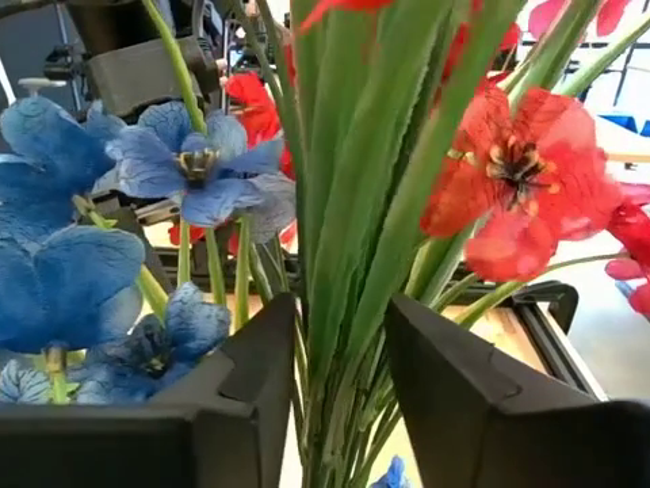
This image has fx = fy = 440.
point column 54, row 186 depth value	10.3 centimetres
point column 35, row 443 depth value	3.3 centimetres
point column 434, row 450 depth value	7.8 centimetres
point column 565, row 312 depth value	51.0 centimetres
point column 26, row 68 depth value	273.6 centimetres
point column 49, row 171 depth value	10.2 centimetres
